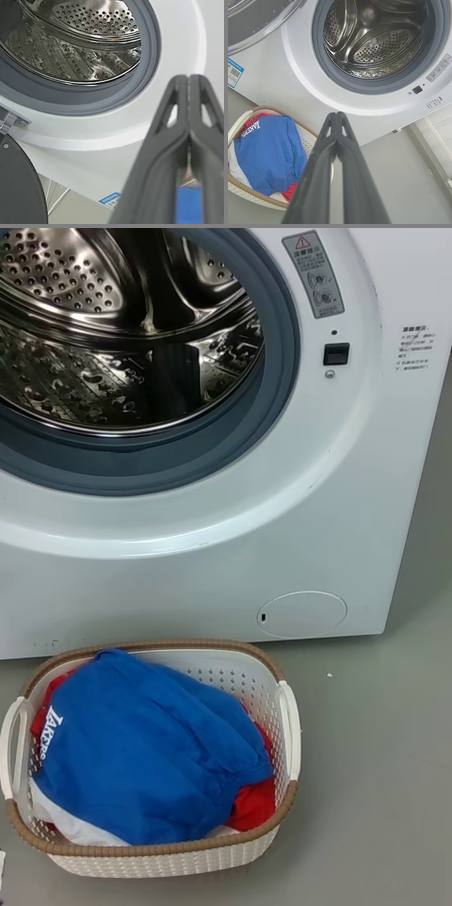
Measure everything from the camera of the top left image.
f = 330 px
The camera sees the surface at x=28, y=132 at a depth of 72.4 centimeters.
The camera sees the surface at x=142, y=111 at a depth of 63.3 centimeters.
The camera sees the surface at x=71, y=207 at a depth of 129.6 centimeters.
